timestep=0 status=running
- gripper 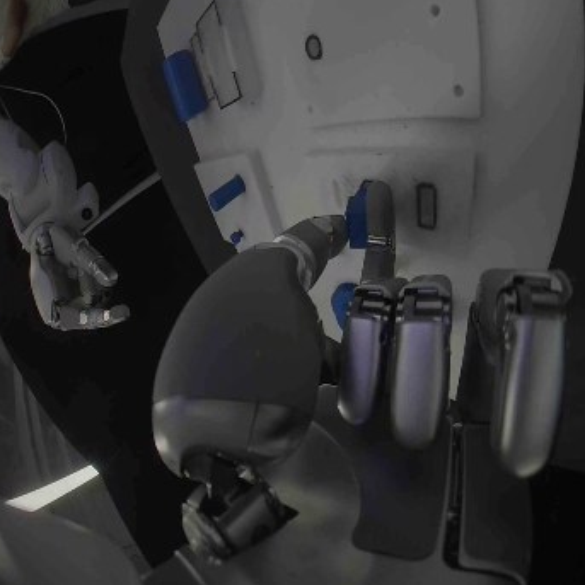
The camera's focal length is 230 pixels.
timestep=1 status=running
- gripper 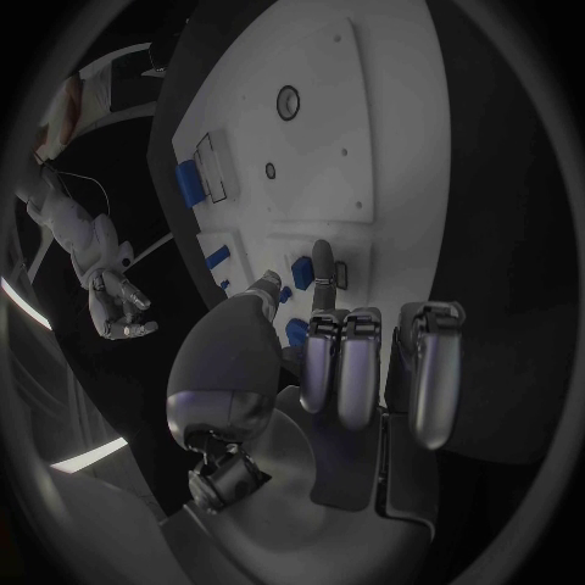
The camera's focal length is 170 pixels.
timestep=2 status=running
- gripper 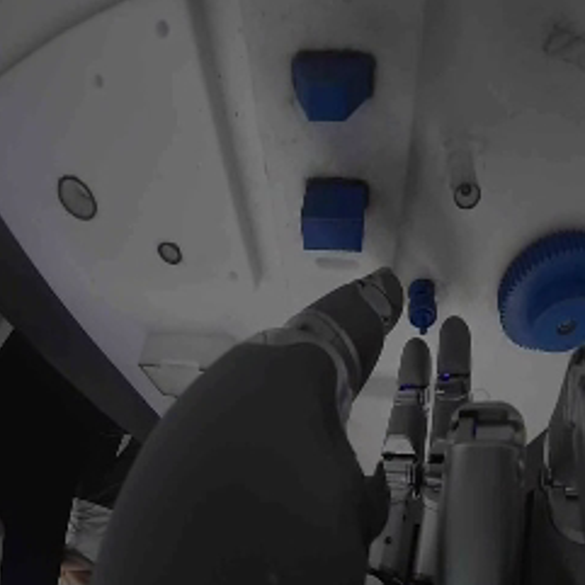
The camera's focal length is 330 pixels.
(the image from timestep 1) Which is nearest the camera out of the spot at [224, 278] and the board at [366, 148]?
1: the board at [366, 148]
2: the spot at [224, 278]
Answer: 1: the board at [366, 148]
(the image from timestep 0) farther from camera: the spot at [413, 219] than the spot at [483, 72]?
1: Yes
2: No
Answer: 1: Yes
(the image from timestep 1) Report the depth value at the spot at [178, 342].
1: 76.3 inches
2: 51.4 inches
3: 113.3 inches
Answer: 2: 51.4 inches
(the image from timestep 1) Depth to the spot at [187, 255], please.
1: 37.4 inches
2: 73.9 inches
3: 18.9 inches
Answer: 3: 18.9 inches
